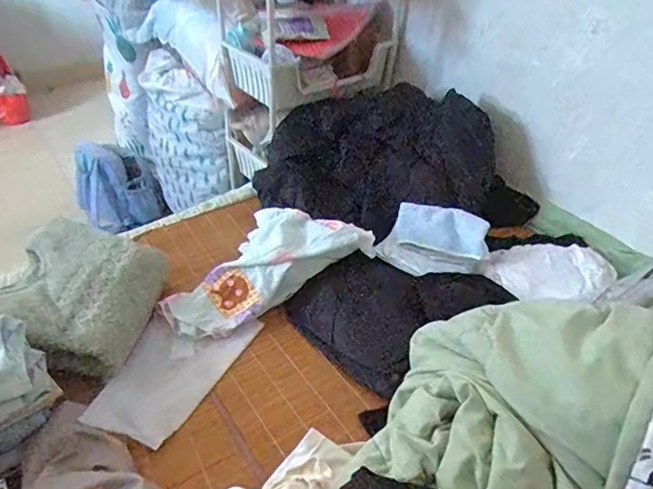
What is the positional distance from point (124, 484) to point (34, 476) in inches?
5.35

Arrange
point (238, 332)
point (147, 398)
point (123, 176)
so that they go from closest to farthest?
point (147, 398)
point (238, 332)
point (123, 176)

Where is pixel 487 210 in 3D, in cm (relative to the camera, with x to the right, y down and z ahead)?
(38.3, -8.0, 118.4)

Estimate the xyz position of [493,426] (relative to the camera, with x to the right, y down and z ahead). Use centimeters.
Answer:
(18.9, 20.7, 55.9)

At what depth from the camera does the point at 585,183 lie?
1.066 metres

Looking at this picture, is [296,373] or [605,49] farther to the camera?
[605,49]

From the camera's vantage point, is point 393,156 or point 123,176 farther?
point 123,176

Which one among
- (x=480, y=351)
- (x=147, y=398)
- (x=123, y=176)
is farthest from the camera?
(x=123, y=176)

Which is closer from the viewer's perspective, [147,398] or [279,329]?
[147,398]

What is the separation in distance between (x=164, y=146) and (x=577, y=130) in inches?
48.98

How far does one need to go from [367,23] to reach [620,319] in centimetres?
102.2

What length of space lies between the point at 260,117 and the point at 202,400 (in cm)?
90.1

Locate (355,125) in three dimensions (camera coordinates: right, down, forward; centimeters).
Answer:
(7.3, -29.9, 123.7)

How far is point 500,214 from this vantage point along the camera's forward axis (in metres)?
1.172

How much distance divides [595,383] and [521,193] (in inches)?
27.49

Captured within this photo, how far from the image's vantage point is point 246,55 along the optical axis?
1.266 m

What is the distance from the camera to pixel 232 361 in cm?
82.8

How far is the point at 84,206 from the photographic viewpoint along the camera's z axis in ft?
6.343

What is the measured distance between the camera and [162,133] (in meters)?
1.651

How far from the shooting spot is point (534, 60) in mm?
1069

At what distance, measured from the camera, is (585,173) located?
1062 millimetres

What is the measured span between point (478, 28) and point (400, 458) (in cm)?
96.6

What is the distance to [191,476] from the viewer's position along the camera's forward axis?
2.224 feet
